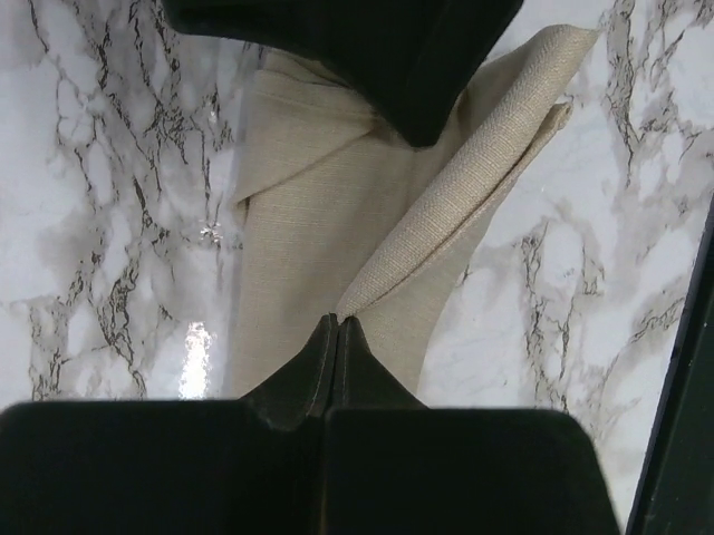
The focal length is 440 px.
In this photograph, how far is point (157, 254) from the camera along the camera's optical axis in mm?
187

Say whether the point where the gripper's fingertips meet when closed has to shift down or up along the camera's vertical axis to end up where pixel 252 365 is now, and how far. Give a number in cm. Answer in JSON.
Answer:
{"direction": "down", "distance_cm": 2.3}

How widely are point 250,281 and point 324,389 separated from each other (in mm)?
108

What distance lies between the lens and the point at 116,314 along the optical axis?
18.7cm

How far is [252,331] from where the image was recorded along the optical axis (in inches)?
7.49

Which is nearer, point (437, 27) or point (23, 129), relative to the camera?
point (437, 27)

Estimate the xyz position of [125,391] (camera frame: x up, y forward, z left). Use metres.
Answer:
(-0.053, 0.193, 0.104)

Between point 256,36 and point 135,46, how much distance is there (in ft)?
0.30

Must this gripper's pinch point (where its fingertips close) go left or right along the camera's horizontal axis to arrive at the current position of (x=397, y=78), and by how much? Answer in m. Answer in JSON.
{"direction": "right", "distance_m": 0.020}

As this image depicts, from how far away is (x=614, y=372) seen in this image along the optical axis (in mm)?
256

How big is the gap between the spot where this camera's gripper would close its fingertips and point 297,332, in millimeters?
46

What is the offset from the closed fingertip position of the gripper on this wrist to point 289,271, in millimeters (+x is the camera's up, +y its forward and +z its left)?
(19, 33, 23)

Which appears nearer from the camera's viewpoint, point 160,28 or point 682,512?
point 160,28

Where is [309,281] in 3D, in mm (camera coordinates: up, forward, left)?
(-4, 186, 21)

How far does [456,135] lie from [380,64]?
0.06 meters

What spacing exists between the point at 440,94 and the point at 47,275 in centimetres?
17.4

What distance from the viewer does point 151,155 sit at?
7.07 inches

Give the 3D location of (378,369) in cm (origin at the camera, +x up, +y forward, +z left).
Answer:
(-2.1, 9.7, -0.4)

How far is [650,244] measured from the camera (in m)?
0.25

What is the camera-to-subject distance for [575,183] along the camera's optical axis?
228 millimetres

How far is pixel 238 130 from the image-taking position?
7.32 inches

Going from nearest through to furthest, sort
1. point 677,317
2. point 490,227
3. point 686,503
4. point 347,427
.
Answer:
point 347,427
point 490,227
point 677,317
point 686,503

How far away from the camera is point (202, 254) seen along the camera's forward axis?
191 mm

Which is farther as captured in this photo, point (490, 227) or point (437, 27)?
point (490, 227)

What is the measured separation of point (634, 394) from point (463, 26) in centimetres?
23.7

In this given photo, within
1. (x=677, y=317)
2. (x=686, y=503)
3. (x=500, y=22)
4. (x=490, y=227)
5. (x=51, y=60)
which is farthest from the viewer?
(x=686, y=503)

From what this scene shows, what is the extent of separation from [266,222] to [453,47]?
0.10 metres
